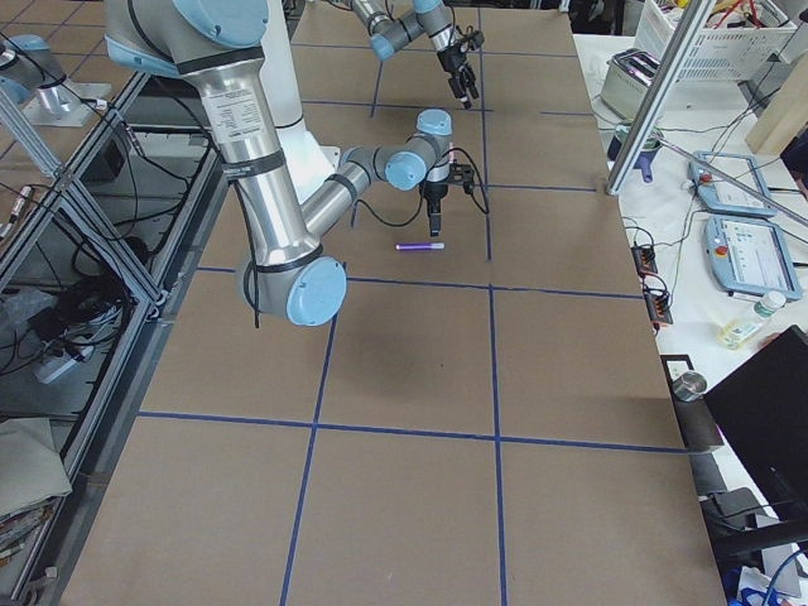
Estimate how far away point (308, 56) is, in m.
1.90
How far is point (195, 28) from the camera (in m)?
0.56
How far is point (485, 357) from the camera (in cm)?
111.9
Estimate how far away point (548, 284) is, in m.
1.25
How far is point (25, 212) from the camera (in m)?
1.42
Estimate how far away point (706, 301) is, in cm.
134.2
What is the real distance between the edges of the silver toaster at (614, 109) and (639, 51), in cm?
22.6
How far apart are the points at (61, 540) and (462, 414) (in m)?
1.60
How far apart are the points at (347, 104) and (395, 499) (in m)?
1.37
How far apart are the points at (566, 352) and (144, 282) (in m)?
1.80
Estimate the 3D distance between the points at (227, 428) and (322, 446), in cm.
21.4
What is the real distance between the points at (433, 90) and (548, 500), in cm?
147.1
